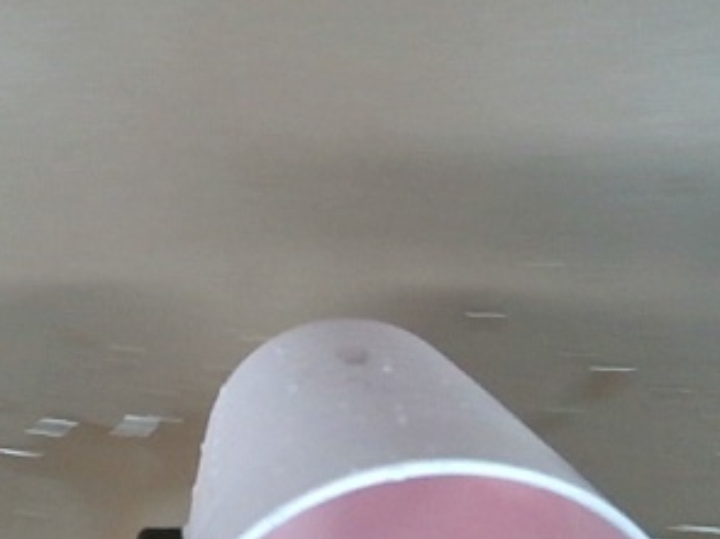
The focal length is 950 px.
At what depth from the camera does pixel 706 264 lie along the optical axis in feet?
1.035

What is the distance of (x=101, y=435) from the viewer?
0.292m

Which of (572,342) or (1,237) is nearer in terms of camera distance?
(1,237)

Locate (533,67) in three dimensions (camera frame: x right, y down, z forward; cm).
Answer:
(5.2, -6.2, 29.5)

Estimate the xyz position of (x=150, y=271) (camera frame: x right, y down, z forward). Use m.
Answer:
(-0.065, 0.001, 0.286)

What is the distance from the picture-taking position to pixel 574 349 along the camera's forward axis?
0.313 metres

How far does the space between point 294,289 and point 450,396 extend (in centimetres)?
12.7

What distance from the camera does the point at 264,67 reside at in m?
0.282

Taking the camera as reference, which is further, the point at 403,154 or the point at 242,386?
the point at 403,154

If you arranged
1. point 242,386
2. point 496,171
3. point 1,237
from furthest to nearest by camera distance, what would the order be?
point 496,171
point 1,237
point 242,386

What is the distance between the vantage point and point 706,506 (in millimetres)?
330

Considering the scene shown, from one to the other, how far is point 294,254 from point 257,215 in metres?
0.017

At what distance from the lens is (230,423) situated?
18.2 centimetres

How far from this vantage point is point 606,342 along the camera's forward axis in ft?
1.032

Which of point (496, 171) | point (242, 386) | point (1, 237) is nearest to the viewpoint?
point (242, 386)

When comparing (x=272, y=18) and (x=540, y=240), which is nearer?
(x=272, y=18)

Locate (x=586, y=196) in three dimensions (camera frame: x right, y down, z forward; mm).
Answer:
(70, -23, 305)

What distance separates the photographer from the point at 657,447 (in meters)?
0.324

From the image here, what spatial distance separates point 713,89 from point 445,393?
0.179 m

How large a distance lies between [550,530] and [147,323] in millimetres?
149

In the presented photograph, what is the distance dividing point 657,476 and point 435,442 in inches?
8.20

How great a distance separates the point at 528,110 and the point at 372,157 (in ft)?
0.164

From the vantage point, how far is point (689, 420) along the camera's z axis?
324 mm
